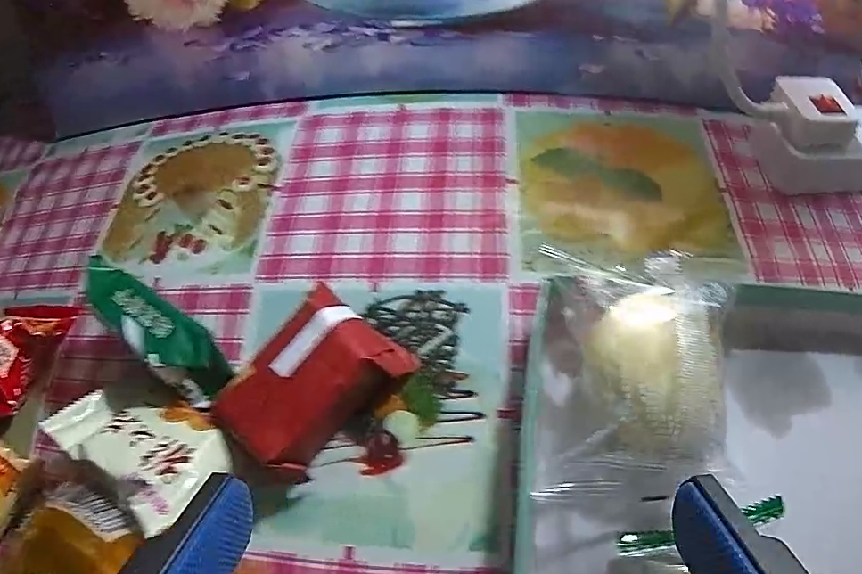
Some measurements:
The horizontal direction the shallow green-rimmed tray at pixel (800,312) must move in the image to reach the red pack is left.
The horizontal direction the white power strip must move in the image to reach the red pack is left.
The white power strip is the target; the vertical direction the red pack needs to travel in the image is up.
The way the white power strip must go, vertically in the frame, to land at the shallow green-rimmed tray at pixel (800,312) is down.
